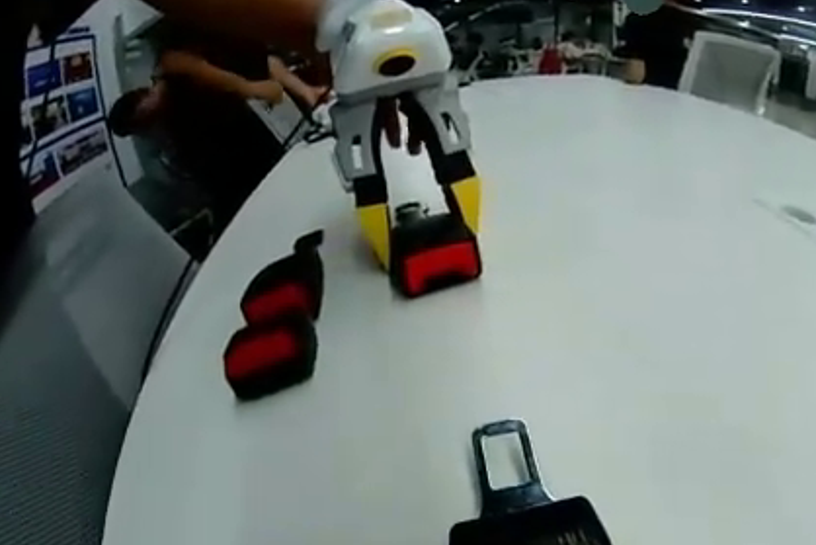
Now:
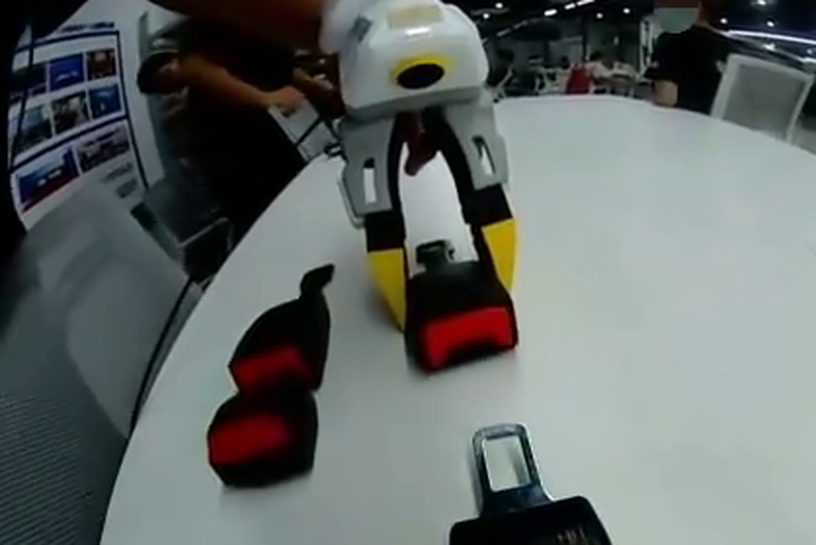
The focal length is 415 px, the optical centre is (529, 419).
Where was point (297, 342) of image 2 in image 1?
[298, 281]
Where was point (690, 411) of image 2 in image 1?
[628, 318]
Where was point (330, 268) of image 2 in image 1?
[320, 233]
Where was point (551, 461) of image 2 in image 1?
[509, 355]
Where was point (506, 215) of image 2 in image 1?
[471, 174]
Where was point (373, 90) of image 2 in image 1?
[359, 79]
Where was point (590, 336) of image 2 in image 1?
[545, 269]
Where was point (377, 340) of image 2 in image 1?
[365, 281]
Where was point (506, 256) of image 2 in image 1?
[472, 207]
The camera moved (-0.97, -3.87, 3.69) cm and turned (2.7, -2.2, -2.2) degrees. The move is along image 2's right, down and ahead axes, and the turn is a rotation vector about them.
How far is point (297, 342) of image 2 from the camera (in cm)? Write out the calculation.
Match in image 1: (298, 281)
Lens distortion: too large to triangulate
Estimated depth ≈ 18.1 cm
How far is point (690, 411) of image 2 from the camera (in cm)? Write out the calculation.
Match in image 1: (628, 318)
Lens distortion: too large to triangulate
Estimated depth ≈ 18.1 cm
